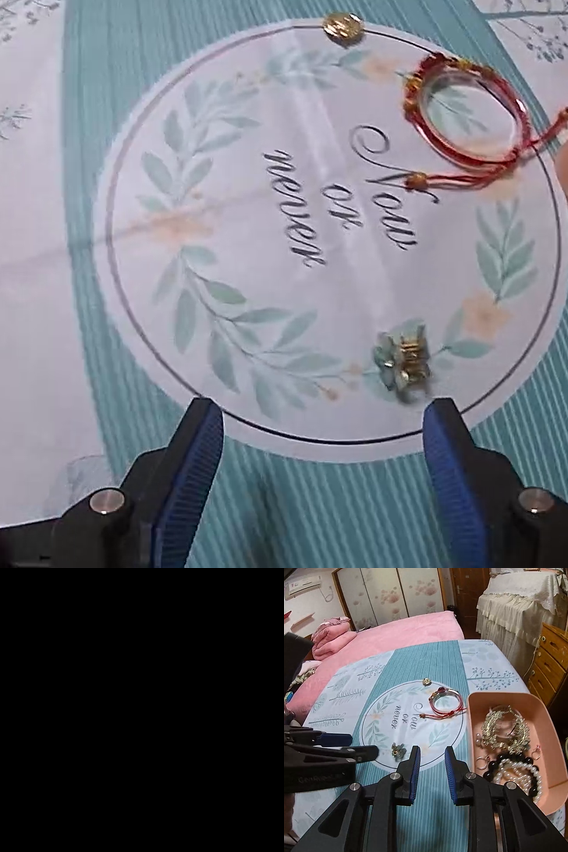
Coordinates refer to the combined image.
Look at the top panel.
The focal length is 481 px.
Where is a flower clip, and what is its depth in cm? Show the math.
Location: (404, 369)
Edge pixels: (378, 371), (428, 362)
Apparent size = √((428 − 378)² + (371 − 362)²) = 51 px
True size ≈ 1.8 cm
Distance = focal length × true size ÷ apparent size = 481 × 1.8 ÷ 51 = 17.0 cm
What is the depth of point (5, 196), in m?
0.177
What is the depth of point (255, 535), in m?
0.149
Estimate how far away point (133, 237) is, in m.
0.177
